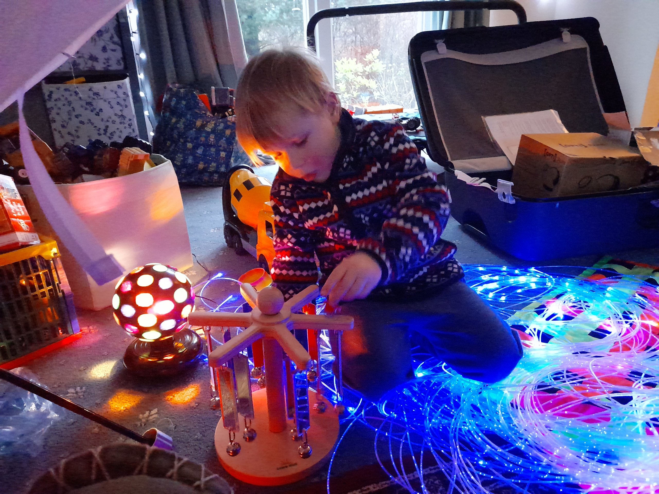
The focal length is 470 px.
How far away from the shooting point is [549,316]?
1.01m

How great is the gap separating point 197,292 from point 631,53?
1.74 m

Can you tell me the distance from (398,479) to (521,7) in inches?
59.8

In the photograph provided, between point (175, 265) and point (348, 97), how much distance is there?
2.12 m

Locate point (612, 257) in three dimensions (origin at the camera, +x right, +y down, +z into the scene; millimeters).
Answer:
(733, 28, 1227)

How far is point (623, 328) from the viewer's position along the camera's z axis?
920mm

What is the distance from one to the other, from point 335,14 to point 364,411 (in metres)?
1.10

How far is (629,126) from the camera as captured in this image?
4.63 feet

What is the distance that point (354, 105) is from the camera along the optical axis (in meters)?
2.88

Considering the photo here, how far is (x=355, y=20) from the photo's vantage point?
9.20ft

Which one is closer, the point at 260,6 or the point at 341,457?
the point at 341,457

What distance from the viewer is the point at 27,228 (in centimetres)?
89

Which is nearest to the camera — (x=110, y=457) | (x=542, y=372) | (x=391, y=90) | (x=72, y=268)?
(x=110, y=457)

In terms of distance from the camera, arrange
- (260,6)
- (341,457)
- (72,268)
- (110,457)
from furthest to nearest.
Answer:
(260,6) > (72,268) > (341,457) > (110,457)

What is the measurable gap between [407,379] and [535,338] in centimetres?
31

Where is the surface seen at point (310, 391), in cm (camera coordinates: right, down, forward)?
(-3, 24, 79)

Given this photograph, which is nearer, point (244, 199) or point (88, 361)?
point (88, 361)

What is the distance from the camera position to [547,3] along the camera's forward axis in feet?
6.87

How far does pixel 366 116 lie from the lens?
2365mm

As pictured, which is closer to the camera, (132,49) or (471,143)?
(471,143)

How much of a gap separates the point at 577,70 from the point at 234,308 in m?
1.30

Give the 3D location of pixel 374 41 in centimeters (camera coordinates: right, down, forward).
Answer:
(28, -127, 291)

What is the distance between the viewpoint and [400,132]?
768mm
